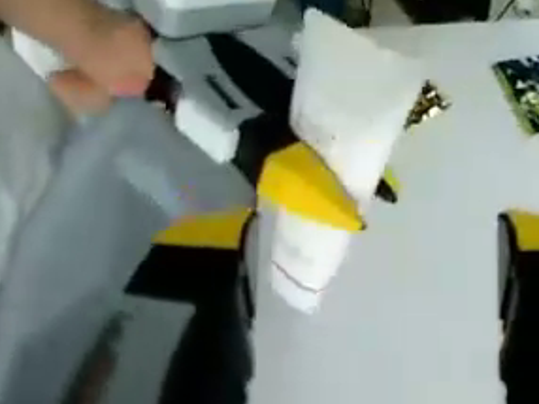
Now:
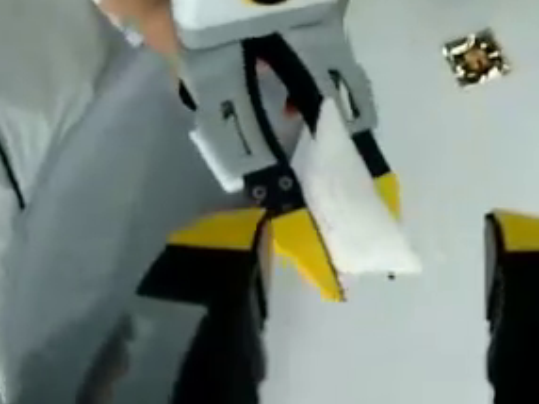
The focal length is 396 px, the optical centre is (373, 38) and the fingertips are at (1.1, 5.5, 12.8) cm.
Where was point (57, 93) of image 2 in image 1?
[19, 170]
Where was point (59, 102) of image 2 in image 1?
[20, 184]
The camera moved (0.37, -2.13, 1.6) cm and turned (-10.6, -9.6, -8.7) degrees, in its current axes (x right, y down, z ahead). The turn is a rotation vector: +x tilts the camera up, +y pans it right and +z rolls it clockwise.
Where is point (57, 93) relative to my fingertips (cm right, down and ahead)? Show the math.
Same point in image 1: (19, 170)
Lens distortion: too large to triangulate
Depth by eye ≈ 22.1 cm
Right of the camera ≈ -23.3 cm
Down from the camera ≈ 4.1 cm
From the fingertips = (right, down, depth) − fingertips = (-23.3, 4.1, 22.1) − (1.1, 5.5, 12.8) = (-24.4, -1.4, 9.3) cm
Between the fingers? no
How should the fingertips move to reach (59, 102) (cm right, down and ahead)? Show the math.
Same point in image 1: (20, 184)
Lens distortion: too large to triangulate
Depth by eye ≈ 22.2 cm
Right of the camera ≈ -23.3 cm
Down from the camera ≈ 4.8 cm
From the fingertips = (right, down, depth) − fingertips = (-23.3, 4.8, 22.2) − (1.1, 5.5, 12.8) = (-24.4, -0.7, 9.4) cm
Between the fingers? no
